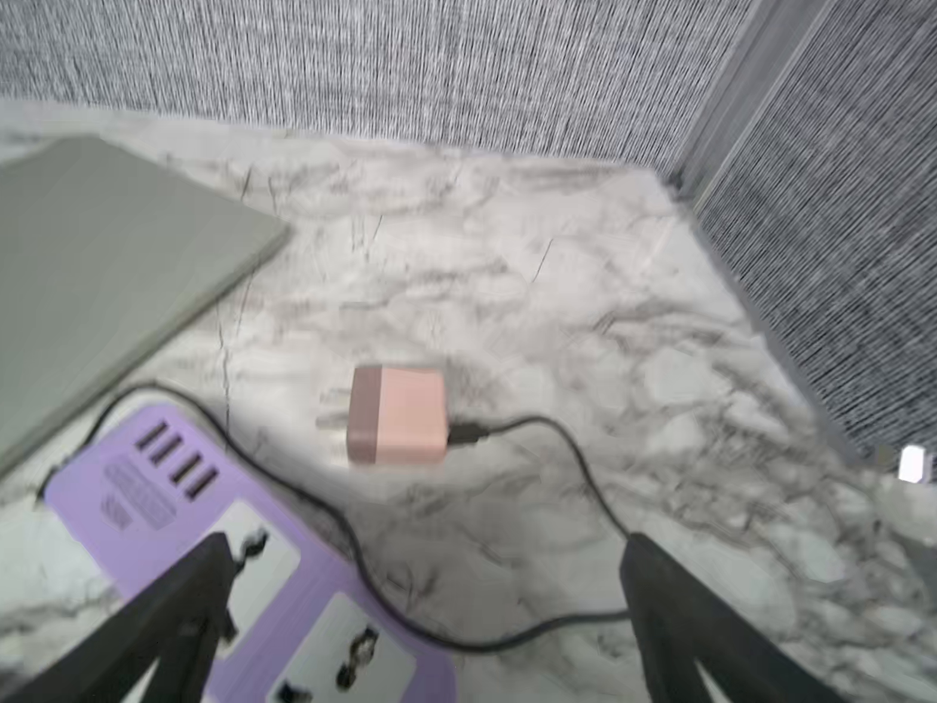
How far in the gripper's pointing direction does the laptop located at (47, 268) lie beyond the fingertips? 16.9 cm
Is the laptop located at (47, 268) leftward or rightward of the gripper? left
